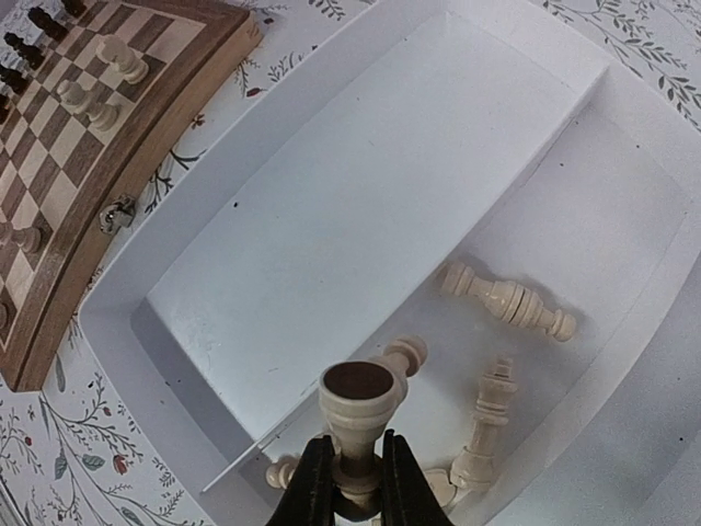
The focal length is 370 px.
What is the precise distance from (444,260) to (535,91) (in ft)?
0.349

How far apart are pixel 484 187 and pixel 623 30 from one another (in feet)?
0.532

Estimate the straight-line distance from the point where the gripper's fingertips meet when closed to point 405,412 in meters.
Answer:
0.058

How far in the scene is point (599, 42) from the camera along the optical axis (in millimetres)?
165

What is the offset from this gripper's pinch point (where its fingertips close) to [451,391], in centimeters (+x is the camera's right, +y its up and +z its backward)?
(4.0, -0.2, -5.1)

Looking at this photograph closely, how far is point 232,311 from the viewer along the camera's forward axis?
0.169 meters

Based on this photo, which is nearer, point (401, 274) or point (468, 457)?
point (468, 457)

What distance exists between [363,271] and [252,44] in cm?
15.8

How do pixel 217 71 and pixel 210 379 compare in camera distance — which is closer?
pixel 210 379

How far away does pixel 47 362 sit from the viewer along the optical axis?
184 mm

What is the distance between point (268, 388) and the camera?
159mm

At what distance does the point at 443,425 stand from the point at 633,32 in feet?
0.854

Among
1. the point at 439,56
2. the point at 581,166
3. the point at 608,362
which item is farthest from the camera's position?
the point at 439,56

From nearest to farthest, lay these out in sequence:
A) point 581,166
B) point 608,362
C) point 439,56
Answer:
point 608,362 → point 581,166 → point 439,56

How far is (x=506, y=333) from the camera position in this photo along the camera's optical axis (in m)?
0.145

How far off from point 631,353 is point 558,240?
0.059 meters

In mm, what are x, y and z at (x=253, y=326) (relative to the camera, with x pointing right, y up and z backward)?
(-45, -30, -166)

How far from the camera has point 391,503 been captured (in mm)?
62

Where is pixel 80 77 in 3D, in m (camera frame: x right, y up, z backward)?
(-0.200, 0.135, -0.202)

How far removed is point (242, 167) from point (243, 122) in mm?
26

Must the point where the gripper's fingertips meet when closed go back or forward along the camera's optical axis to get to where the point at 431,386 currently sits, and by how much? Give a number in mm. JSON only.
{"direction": "forward", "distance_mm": 53}

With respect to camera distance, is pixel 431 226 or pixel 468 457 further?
pixel 431 226

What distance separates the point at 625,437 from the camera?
12.4 centimetres

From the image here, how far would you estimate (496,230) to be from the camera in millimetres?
154

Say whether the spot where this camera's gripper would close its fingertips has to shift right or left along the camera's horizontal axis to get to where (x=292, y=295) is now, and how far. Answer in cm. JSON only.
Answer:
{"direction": "left", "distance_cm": 2.8}

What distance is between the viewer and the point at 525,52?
0.547 ft

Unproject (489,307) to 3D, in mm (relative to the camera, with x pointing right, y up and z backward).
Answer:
(54, -19, -141)
